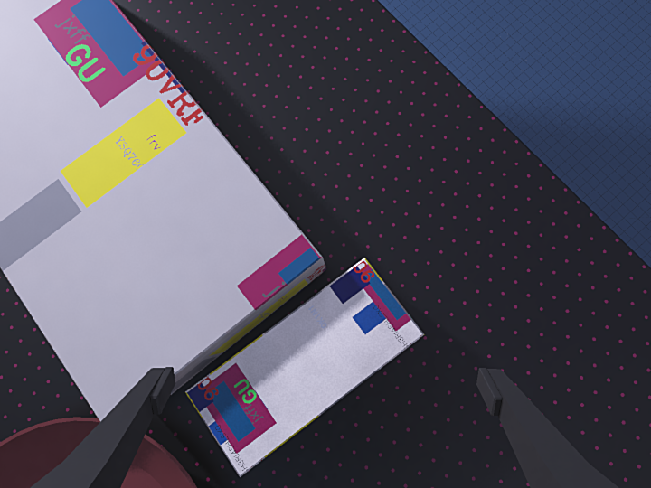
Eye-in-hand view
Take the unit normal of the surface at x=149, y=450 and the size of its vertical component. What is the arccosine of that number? 41 degrees
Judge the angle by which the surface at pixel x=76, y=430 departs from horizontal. 41 degrees
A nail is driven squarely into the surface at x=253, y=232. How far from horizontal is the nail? 90 degrees
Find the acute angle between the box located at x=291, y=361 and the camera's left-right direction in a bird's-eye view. 37 degrees
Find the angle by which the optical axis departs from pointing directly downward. 11 degrees
